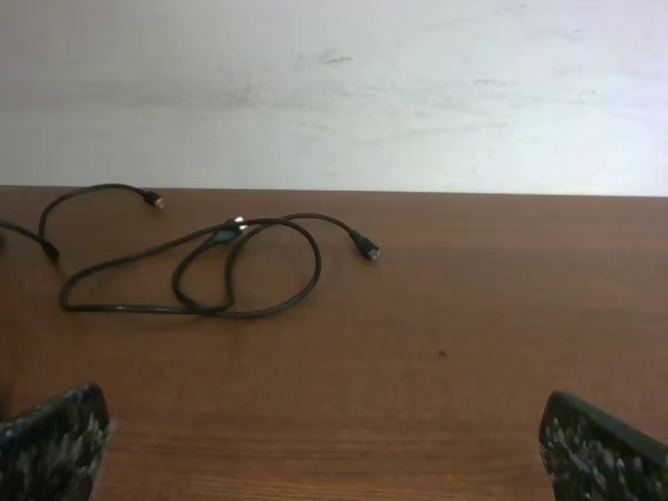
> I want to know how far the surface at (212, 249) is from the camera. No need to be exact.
about 50 cm
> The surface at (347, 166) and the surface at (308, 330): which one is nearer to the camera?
the surface at (308, 330)
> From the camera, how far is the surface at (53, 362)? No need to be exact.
about 35 cm
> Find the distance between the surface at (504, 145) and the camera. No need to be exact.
about 59 cm
